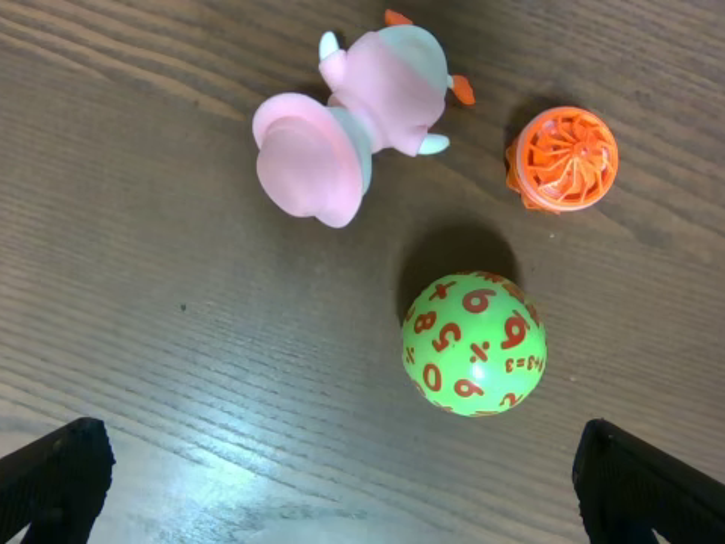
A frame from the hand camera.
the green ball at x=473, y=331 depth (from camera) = 20 cm
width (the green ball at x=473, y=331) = 6 cm
